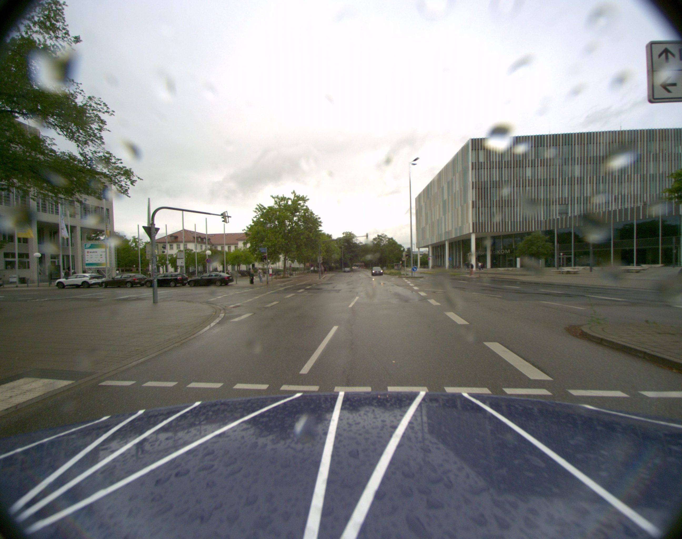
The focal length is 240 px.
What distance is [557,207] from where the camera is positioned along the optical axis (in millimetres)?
49984

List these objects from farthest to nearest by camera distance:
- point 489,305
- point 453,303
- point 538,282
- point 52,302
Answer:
1. point 538,282
2. point 52,302
3. point 453,303
4. point 489,305

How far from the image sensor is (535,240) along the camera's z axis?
116ft

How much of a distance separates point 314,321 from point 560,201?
6503 cm

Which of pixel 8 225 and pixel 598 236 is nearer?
pixel 8 225

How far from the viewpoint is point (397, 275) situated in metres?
36.2

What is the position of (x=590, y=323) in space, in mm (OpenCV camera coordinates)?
(6077, 1254, 5871)

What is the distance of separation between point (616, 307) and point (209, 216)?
2073 centimetres

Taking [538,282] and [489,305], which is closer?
[489,305]

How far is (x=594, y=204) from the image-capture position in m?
49.5

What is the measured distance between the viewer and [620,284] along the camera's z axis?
53.7 ft

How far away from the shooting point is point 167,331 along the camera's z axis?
7.04 m

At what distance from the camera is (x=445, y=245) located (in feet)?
255

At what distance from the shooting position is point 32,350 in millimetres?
5220

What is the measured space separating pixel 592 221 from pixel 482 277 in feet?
111

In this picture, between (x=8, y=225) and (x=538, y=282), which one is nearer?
(x=538, y=282)

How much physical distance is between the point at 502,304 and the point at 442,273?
33.6 metres

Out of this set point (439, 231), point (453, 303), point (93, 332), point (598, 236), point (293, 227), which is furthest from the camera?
point (439, 231)

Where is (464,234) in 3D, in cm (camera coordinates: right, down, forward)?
(2800, -861, 5482)

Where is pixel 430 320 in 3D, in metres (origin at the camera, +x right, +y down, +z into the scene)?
(2.58, 1.40, 7.01)

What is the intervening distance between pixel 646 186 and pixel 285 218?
72.7 meters

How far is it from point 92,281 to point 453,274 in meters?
45.1

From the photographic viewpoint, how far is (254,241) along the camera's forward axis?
31.4 meters
